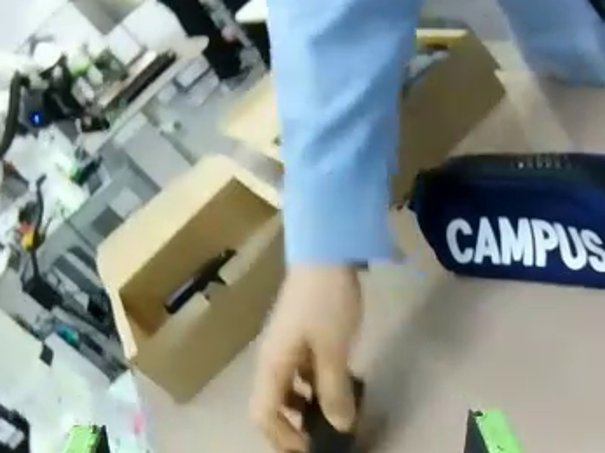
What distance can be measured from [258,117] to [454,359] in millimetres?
532

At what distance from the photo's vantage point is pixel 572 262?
44.1 cm

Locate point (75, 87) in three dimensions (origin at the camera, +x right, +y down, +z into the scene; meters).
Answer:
(-0.370, -0.234, 0.989)

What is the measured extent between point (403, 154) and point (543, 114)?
15.7 centimetres

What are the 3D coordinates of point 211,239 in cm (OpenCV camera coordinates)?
(-11.8, 1.7, 82.1)

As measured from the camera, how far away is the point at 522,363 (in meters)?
0.43

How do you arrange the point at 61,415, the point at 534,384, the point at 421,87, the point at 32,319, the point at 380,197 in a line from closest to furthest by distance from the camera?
the point at 534,384 < the point at 380,197 < the point at 421,87 < the point at 61,415 < the point at 32,319

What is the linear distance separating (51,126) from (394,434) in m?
0.79

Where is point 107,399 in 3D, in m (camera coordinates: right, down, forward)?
(-0.313, 0.278, 0.962)

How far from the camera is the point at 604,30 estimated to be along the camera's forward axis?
1.737 ft

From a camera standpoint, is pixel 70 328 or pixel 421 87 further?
pixel 70 328

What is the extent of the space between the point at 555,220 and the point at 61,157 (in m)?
2.44

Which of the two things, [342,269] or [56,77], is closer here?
[342,269]

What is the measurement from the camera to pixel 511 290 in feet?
1.61

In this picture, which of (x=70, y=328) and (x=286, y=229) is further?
(x=70, y=328)

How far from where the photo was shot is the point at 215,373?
668 millimetres

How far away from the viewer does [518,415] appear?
40.4 centimetres

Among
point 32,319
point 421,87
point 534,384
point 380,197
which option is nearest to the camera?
point 534,384

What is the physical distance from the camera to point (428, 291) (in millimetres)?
555

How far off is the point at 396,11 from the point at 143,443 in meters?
0.73

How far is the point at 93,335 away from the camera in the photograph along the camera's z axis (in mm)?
2514

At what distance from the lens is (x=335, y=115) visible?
451 millimetres
